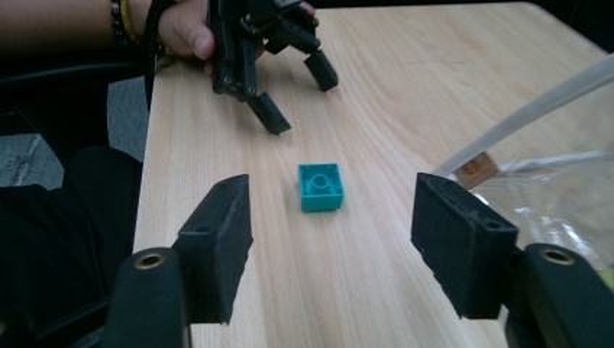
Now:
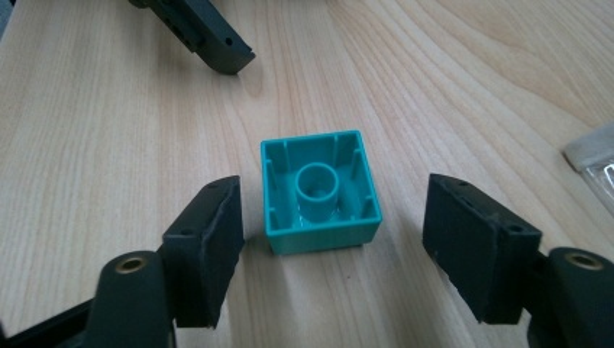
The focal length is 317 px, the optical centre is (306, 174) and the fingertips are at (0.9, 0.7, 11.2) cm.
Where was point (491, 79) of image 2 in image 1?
[400, 146]
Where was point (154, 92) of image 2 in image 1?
[237, 139]
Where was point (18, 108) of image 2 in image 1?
[169, 142]
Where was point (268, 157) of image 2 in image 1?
[301, 170]
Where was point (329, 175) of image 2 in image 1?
[324, 179]
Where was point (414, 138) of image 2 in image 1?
[362, 171]
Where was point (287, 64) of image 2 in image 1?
[303, 131]
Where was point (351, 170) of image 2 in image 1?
[333, 179]
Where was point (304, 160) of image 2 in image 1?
[314, 173]
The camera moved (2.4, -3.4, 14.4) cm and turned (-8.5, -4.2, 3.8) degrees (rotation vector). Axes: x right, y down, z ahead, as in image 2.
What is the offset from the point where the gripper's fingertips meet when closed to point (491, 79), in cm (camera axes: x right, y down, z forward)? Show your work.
In image 1: (400, 146)
Lens distortion: small
Corrected for the turn = (400, 146) rotated by (8.5, 4.2, -3.8) degrees = (425, 89)
Parallax in x = 425 - 491 = -66 px
Pixels from centre = 425 - 306 = 119 px
Depth = (focal length * move right - pixels from centre * move ahead) / parallax = (317 * 2.4 - 119 * 14.4) / (-66) = (760.8 - 1713.6) / (-66) = -952.8 / (-66) = 14.4 cm
Right of the camera = (x - centre x) * depth / focal length = (491 - 306) * 14.4 / 317 = 8.4 cm
Down from the camera = (y - centre y) * depth / focal length = (79 - 174) * 14.4 / 317 = -4.3 cm
From the fingertips = (right, down, depth) - fingertips = (8.4, -4.3, 14.4) - (0.9, 0.7, 11.2) = (7.5, -5.0, 3.2) cm
Would the fingertips close on that exact spot? no
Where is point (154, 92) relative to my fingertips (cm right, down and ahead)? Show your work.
In image 1: (237, 139)
Lens distortion: small
Corrected for the turn = (237, 139) rotated by (8.5, 4.2, -3.8) degrees = (256, 95)
Parallax in x = 256 - 154 = 102 px
Pixels from centre = 256 - 306 = -50 px
Depth = (focal length * move right - pixels from centre * move ahead) / parallax = (317 * 2.4 - (-50) * 14.4) / 102 = (760.8 - (-720)) / 102 = 1480.8 / 102 = 14.5 cm
Right of the camera = (x - centre x) * depth / focal length = (154 - 306) * 14.5 / 317 = -7.0 cm
Down from the camera = (y - centre y) * depth / focal length = (92 - 174) * 14.5 / 317 = -3.8 cm
From the fingertips = (right, down, depth) - fingertips = (-7.0, -3.8, 14.5) - (0.9, 0.7, 11.2) = (-7.9, -4.5, 3.3) cm
Would the fingertips close on that exact spot? no
